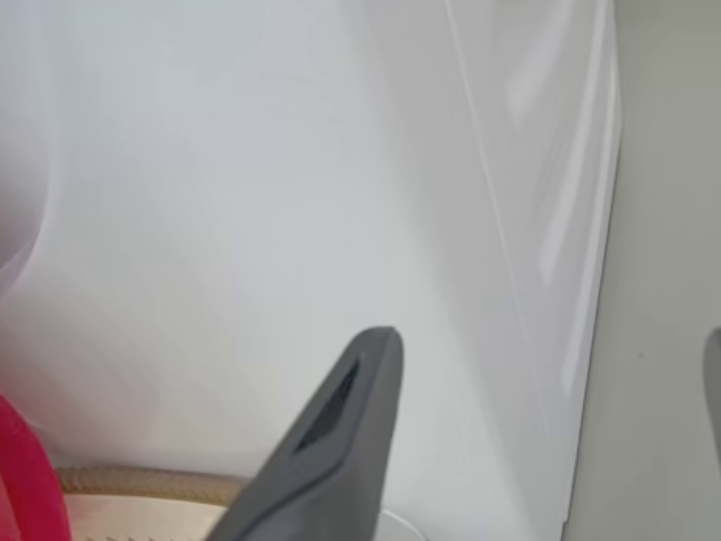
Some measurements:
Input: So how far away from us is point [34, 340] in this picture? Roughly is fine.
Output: ~316 mm.
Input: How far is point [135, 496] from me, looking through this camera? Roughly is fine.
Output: ~377 mm.
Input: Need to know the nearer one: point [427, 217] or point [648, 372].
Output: Point [427, 217].
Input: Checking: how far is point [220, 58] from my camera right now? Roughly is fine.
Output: ~180 mm.
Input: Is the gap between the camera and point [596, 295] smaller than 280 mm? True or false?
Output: False.
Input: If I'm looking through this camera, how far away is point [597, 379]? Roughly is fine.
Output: ~477 mm.
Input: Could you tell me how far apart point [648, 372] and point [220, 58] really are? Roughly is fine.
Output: ~379 mm.
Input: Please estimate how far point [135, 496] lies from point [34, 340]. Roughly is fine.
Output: ~100 mm.
